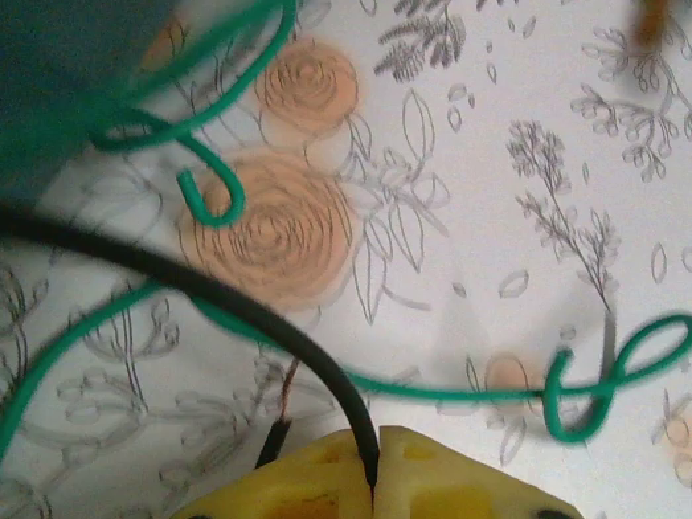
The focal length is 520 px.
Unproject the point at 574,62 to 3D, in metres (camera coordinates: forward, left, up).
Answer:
(0.154, -0.070, 0.060)

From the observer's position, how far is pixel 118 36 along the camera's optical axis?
0.099 m

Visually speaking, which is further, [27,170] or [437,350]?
[437,350]

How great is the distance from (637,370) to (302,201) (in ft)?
0.302

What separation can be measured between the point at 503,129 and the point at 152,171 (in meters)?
0.091

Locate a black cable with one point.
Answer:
(256, 314)

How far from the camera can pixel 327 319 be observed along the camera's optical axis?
0.374 ft

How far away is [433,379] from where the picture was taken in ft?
0.375

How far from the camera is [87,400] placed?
0.327ft

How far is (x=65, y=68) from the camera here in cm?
8.6

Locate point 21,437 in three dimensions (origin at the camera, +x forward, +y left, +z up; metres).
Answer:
(0.096, 0.060, -0.033)

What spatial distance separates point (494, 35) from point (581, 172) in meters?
0.048

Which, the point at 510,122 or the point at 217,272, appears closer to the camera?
the point at 217,272

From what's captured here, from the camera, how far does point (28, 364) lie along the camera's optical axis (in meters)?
0.100

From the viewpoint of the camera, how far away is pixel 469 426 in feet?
0.368

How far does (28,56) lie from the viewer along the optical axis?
7.5 cm

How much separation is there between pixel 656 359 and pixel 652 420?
0.050ft
